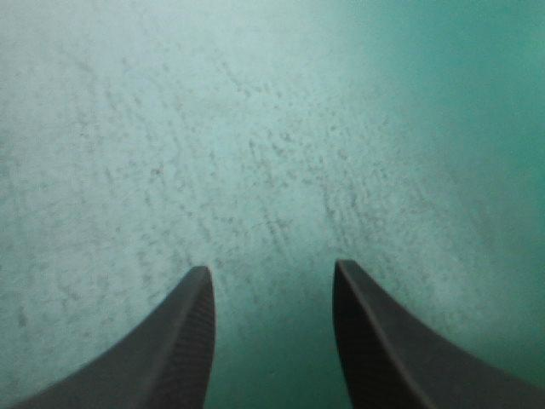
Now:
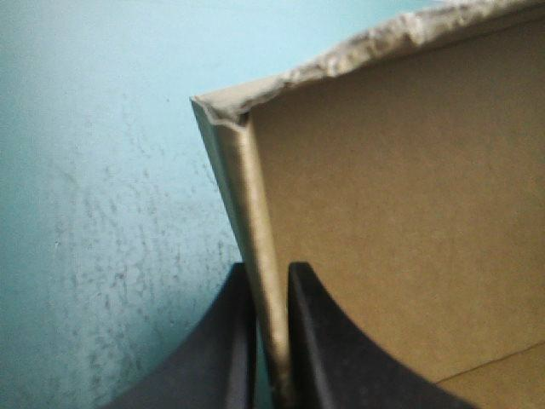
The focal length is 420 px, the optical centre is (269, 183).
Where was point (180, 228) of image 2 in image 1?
[211, 127]
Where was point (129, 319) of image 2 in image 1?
[172, 215]
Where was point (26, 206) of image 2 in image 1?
[41, 95]
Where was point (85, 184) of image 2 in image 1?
[103, 75]
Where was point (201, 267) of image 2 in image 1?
[236, 166]
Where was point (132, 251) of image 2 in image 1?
[165, 147]
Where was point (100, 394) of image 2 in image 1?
[153, 292]
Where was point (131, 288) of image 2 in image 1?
[170, 184]
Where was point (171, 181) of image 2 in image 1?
[194, 78]
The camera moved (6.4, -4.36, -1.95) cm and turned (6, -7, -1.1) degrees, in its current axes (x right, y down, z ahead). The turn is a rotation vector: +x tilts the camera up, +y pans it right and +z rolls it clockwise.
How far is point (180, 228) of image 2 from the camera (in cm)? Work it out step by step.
In image 1: (211, 127)
Lens distortion: small
Corrected for the turn = (211, 127) rotated by (-6, 7, 1.1) degrees = (264, 171)
Shift in x = 264 - 180 = 84 px
Pixels from centre = 264 - 269 = -5 px
Depth = (focal length * move right - pixels from centre * move ahead) / shift = (420 * 6.4 - (-5) * (-1.95)) / 84 = (2688 - 9.75) / 84 = 2678.25 / 84 = 31.9 cm
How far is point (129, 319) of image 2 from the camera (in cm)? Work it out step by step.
In image 1: (172, 215)
Lens distortion: small
Corrected for the turn = (172, 215) rotated by (-6, 7, 1.1) degrees = (223, 257)
Shift in x = 223 - 129 = 94 px
Pixels from centre = 223 - 269 = -46 px
Depth = (focal length * move right - pixels from centre * move ahead) / shift = (420 * 6.4 - (-46) * (-1.95)) / 94 = (2688 - 89.7) / 94 = 2598.3 / 94 = 27.6 cm
